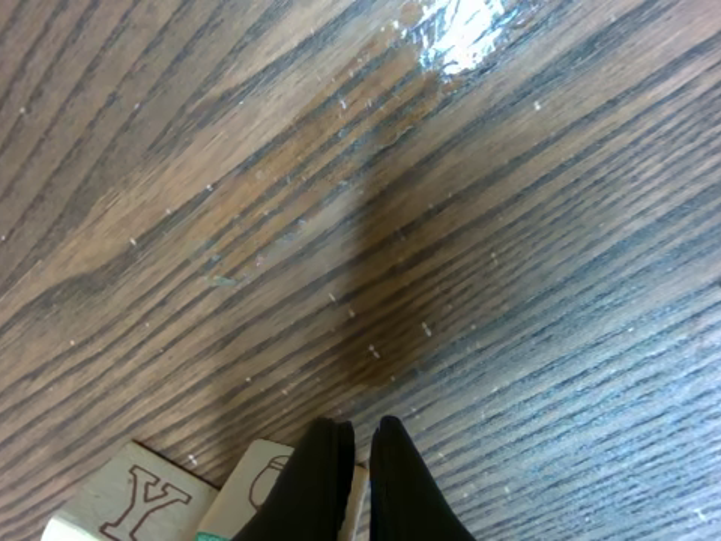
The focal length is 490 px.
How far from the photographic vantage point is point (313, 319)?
109mm

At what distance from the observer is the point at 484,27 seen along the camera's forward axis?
0.088m

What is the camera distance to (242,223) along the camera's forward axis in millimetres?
106

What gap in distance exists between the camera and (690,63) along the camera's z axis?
0.276ft

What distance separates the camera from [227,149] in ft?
0.335

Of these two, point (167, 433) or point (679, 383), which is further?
point (167, 433)

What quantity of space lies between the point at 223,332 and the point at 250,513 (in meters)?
0.040

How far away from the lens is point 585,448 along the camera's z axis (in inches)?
4.17

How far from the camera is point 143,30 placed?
9.9 cm

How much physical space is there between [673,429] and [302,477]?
8.0 centimetres

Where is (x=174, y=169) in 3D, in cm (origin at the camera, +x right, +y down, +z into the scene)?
(-4.1, -2.2, 10.5)

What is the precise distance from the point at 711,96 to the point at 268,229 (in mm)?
85

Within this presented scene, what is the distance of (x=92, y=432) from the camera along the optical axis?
13.0 centimetres

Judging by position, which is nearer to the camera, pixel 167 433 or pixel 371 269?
pixel 371 269

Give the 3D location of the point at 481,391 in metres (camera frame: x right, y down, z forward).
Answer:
(0.026, 0.026, 0.107)

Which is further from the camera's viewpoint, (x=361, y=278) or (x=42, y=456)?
(x=42, y=456)

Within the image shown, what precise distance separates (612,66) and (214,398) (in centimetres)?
11.0
